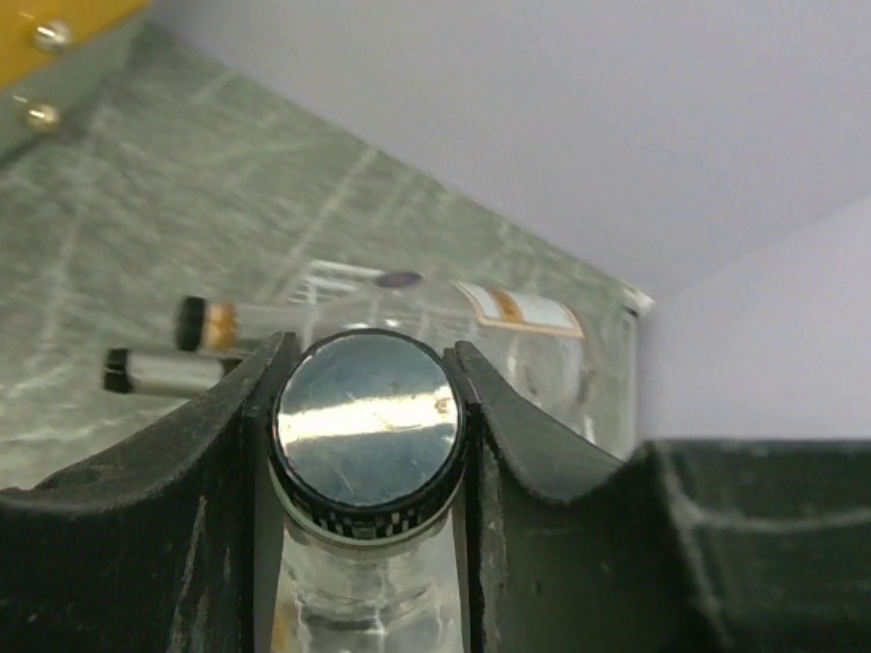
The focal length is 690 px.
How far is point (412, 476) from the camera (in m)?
0.101
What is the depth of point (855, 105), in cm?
54.4
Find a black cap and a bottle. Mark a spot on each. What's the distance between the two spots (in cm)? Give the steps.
Black cap: at (190, 313), depth ≈ 34.7 cm
Bottle: at (368, 408), depth ≈ 10.8 cm
Difference in the image plane ≈ 10.2 cm
Depth difference = 34.7 - 10.8 = 23.9 cm
Total distance = sqrt(difference in the image plane^2 + depth difference^2) = sqrt(10.2^2 + 23.9^2) = 26.0 cm
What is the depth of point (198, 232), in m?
0.545
